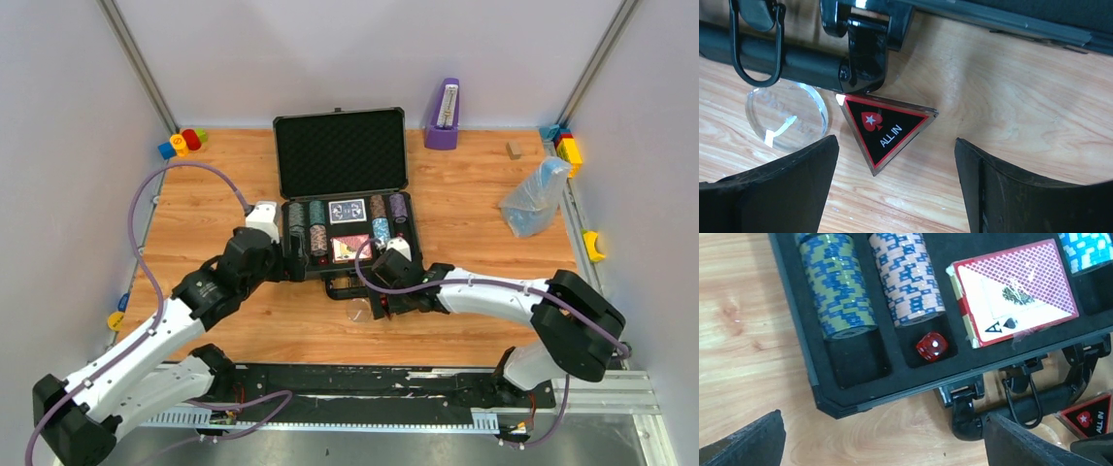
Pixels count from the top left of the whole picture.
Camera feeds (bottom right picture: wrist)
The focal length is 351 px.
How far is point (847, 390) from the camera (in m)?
0.246
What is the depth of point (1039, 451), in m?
0.100
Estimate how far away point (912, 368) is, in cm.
25.4
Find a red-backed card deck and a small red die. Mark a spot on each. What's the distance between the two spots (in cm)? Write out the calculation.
Red-backed card deck: pixel (1016, 291), depth ≈ 26.4 cm
Small red die: pixel (932, 346), depth ≈ 26.2 cm
Difference in the image plane ≈ 7.7 cm
Depth difference = 26.4 - 26.2 = 0.2 cm
Distance = √(difference in the image plane² + depth difference²) = √(7.7² + 0.2²) = 7.7 cm
